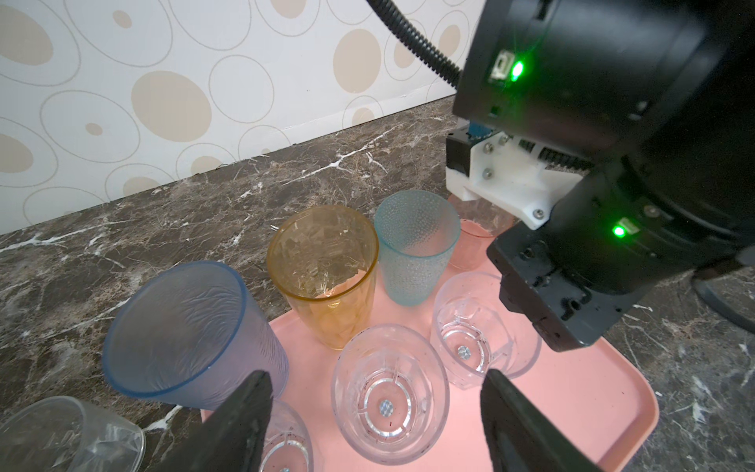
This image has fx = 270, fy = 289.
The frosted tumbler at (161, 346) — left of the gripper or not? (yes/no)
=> yes
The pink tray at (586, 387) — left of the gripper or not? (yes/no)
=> no
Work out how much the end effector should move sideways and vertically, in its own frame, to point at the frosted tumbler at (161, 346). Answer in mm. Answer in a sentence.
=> In the tool frame, pointing the fingers straight at the frosted tumbler at (161, 346) calls for a shift of 146 mm left and 58 mm down.
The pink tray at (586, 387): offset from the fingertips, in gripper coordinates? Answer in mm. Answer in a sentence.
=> In gripper coordinates, the offset from the fingertips to the pink tray at (586, 387) is 211 mm right, 155 mm down and 108 mm forward.
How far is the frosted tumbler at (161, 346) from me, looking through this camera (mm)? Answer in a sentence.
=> The frosted tumbler at (161, 346) sits about 183 mm away.
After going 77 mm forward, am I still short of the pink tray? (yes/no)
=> yes
